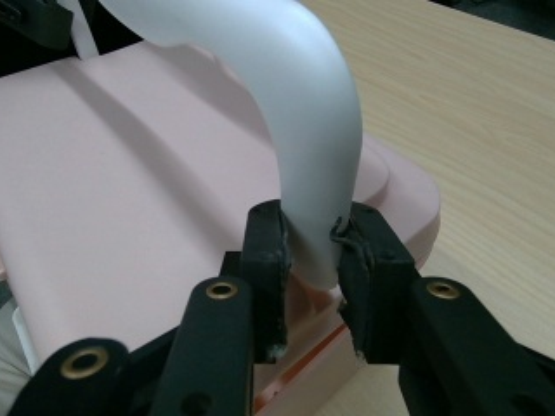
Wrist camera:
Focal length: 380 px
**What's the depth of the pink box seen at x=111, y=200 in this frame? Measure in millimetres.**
The depth is 141 millimetres.

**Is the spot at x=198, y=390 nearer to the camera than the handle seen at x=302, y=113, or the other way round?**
Closer: the spot at x=198, y=390

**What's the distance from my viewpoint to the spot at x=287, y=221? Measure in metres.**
About 0.09 metres from the camera.

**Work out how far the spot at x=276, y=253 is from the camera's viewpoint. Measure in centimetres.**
I'd estimate 8 centimetres.

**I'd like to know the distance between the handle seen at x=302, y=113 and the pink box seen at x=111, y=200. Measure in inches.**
About 4 inches.

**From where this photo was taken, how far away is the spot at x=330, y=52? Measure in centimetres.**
Close to 7 centimetres.

